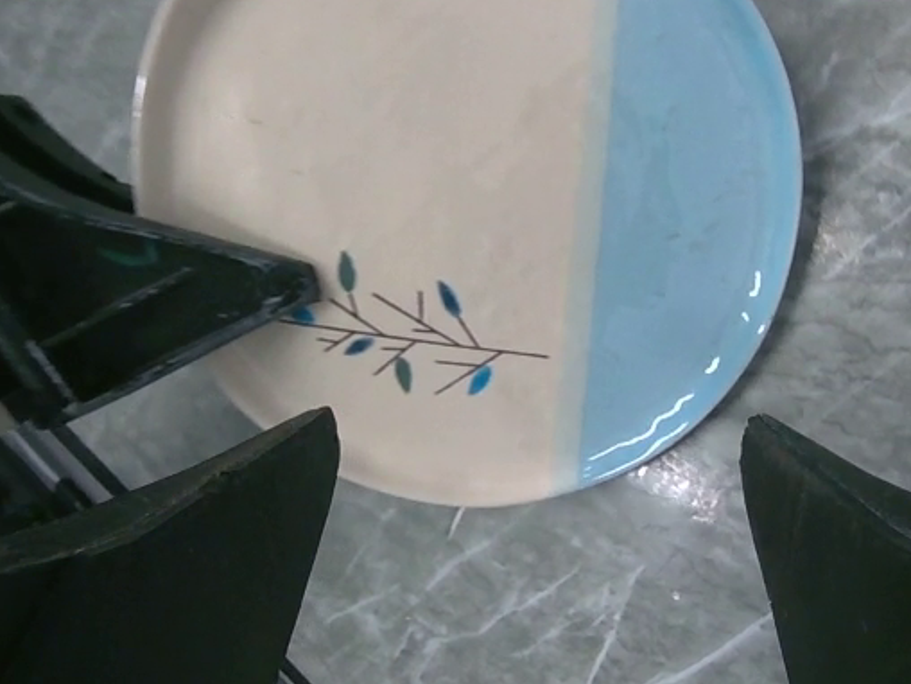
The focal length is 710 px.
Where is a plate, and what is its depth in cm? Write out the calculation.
Location: (519, 135)
Endpoints: (140, 210), (798, 210)
Span in the image = 798 - 140 = 658 px
True span ≈ 20.7 cm
Distance = focal length · true span / span in the image = 710 · 20.7 / 658 = 22.3 cm
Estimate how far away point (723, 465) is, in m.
0.245
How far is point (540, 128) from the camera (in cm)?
23.2
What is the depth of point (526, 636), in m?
0.280
